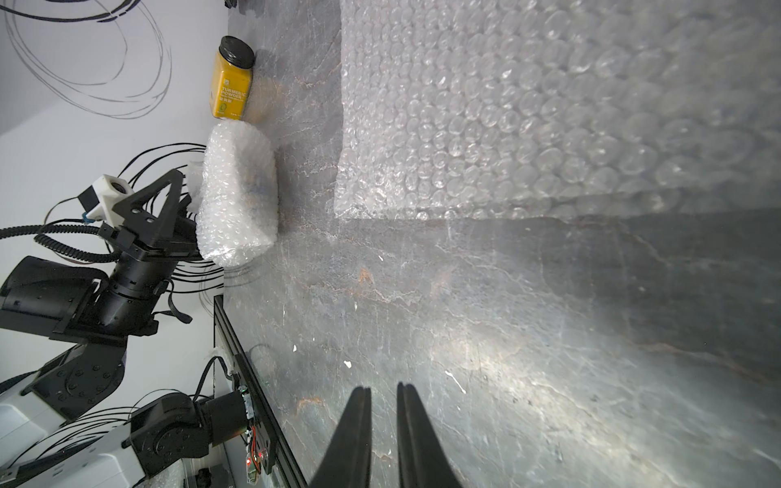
Seen from the camera, the yellow spice jar at (234, 59) lies at a depth of 373 mm.
Judging from the image, the bubble wrap at (237, 210) is about 154 mm long.
